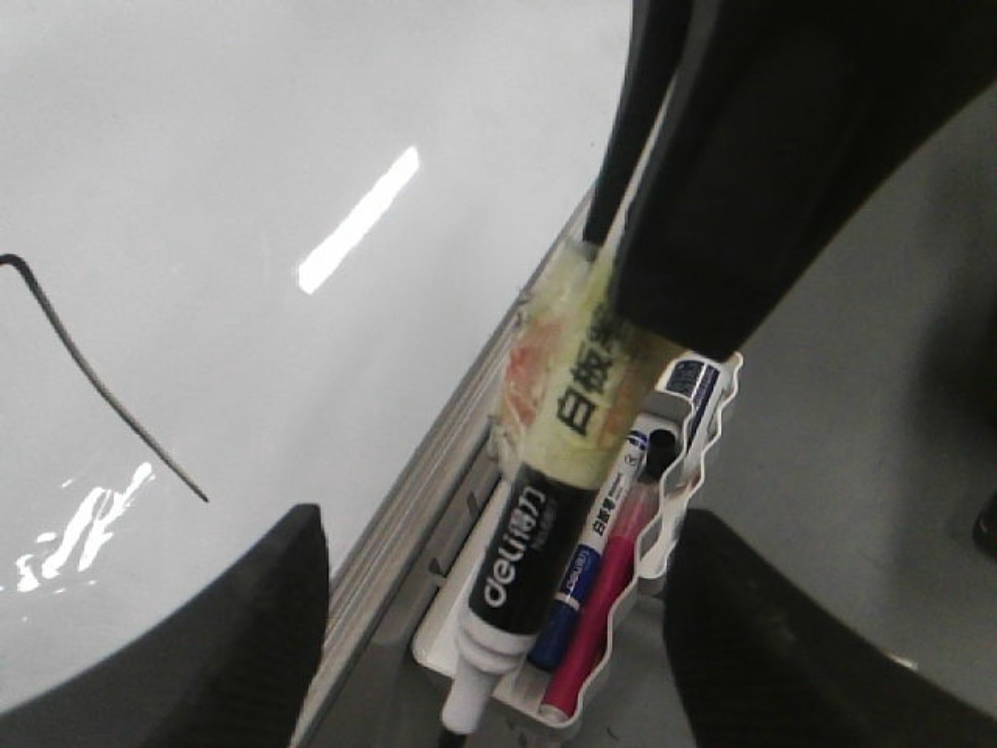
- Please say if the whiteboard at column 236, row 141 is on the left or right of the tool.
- Left.
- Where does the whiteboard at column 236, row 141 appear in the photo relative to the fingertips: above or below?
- Above.
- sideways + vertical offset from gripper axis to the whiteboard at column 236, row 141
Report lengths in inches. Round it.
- Left by 3 in; up by 2 in.
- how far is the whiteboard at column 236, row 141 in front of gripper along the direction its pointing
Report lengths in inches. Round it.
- ~6 in.
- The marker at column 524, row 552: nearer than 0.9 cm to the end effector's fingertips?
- Nope.
